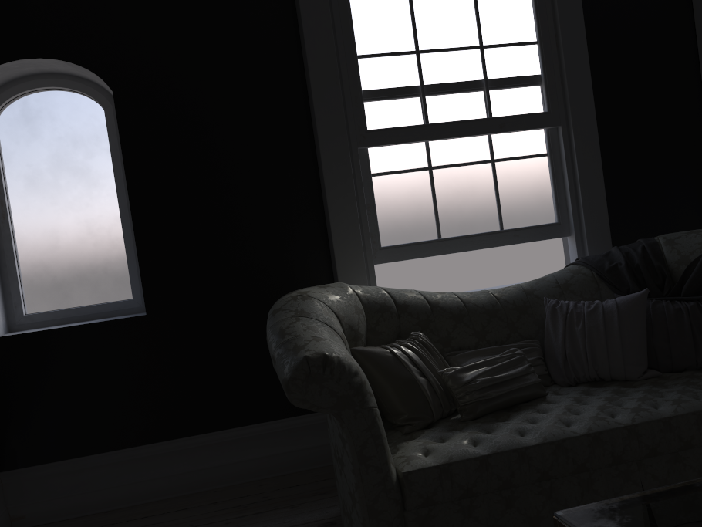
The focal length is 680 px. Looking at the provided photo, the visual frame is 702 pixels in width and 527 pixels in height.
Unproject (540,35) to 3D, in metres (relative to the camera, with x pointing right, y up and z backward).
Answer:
(1.22, 1.46, -4.41)

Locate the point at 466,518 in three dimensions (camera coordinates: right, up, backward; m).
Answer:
(0.45, -1.00, -2.67)

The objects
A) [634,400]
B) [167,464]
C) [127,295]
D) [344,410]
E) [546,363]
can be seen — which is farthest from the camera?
[127,295]

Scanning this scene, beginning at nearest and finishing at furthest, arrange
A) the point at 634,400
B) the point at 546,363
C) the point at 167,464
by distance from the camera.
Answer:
the point at 634,400, the point at 546,363, the point at 167,464

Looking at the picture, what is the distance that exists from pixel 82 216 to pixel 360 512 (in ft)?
8.84

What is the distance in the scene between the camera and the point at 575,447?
2.76 metres

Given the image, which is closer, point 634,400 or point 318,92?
point 634,400

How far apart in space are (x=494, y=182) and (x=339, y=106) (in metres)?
1.12

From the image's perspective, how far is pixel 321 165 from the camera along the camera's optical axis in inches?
162

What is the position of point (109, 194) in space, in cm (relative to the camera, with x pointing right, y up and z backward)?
(-151, 43, -430)

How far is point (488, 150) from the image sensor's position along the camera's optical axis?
442 centimetres

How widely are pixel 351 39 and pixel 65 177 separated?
1946 millimetres

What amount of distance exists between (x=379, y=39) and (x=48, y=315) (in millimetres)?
2633

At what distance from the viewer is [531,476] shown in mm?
2729

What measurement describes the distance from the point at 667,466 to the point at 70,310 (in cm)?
339

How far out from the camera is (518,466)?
271 centimetres

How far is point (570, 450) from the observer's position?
2.75m

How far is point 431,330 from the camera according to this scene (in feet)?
11.9

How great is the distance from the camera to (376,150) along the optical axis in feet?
14.0

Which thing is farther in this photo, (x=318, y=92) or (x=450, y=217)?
(x=450, y=217)

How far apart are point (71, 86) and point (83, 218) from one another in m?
0.81

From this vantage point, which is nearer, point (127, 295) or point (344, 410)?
point (344, 410)

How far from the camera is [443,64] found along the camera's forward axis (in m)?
4.30
